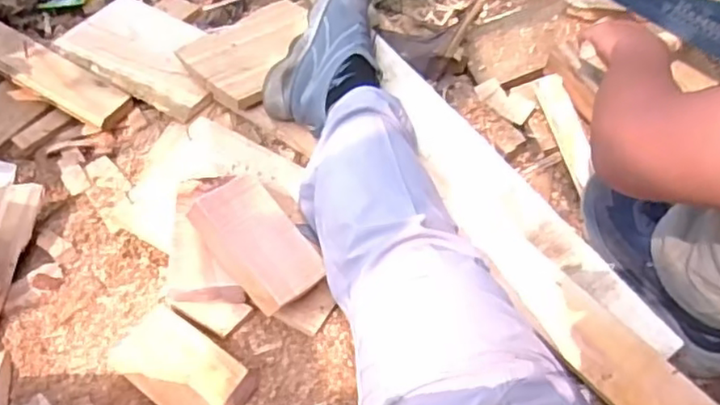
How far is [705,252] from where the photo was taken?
0.71 m

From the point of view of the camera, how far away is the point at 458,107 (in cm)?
99.8

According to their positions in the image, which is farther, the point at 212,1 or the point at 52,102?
the point at 212,1

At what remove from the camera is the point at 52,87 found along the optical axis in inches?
42.41

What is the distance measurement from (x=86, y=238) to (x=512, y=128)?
636mm

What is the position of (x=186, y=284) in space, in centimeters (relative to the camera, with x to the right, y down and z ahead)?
(-20.5, 9.7, 75.6)

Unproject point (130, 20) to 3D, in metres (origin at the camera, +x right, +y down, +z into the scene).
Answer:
(-0.421, -0.332, 1.193)

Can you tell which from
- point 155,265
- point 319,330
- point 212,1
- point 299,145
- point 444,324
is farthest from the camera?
point 212,1

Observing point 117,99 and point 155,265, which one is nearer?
point 155,265

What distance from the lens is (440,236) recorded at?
27.16 inches

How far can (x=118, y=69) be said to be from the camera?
1.10 m

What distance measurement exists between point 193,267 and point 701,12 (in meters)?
0.76

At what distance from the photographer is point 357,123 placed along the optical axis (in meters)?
0.85

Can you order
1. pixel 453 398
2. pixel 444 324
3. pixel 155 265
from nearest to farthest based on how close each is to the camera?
pixel 453 398
pixel 444 324
pixel 155 265

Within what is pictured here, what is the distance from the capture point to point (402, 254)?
2.192 feet

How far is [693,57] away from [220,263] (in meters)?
0.79

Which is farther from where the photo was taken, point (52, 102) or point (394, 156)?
point (52, 102)

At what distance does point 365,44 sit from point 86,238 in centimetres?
49.0

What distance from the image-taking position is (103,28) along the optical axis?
117.4 centimetres

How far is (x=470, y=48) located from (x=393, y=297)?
578mm

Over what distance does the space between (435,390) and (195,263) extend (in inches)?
13.88

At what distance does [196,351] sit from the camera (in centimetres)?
73.1

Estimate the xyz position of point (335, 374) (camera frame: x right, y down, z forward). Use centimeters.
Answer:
(-2.8, 20.4, 75.0)
